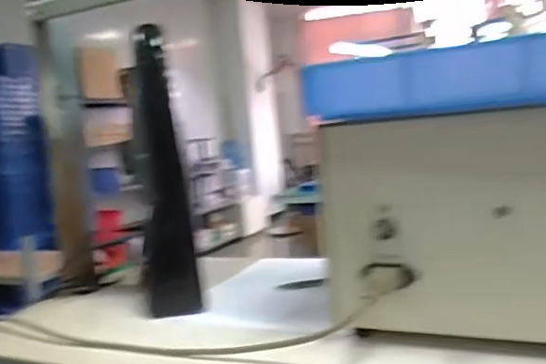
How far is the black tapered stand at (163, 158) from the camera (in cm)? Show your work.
Endpoints: (138, 25), (177, 315)
True span ≈ 32.7 cm
Span in the image = √((177 - 138)² + (315 - 25)²) = 293 px
Focal length ≈ 580 px
Depth = focal length · true span / span in the image = 580 · 32.7 / 293 = 64.7 cm
